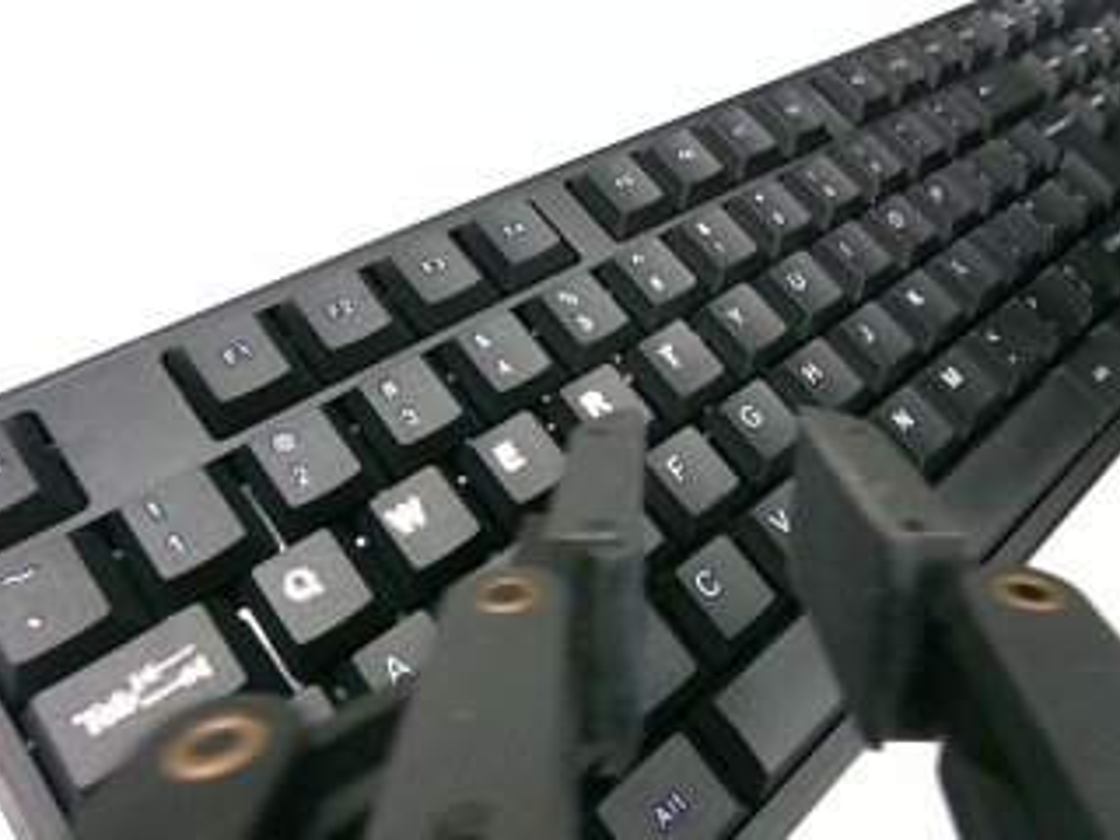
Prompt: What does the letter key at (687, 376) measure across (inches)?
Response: 0.6 in

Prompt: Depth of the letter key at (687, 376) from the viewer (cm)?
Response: 14.6 cm

